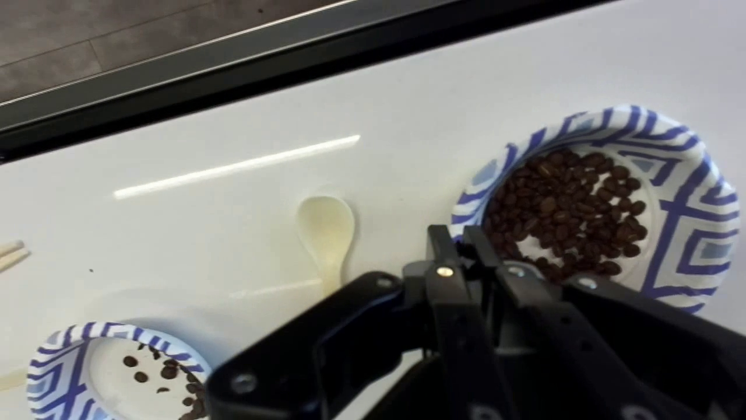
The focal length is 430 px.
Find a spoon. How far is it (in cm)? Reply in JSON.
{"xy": [324, 217], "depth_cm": 26.7}
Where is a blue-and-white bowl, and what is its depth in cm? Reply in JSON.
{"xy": [677, 273], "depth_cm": 24.8}
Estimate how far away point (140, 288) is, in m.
0.31
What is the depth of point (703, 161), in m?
0.21
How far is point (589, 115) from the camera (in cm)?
20.4
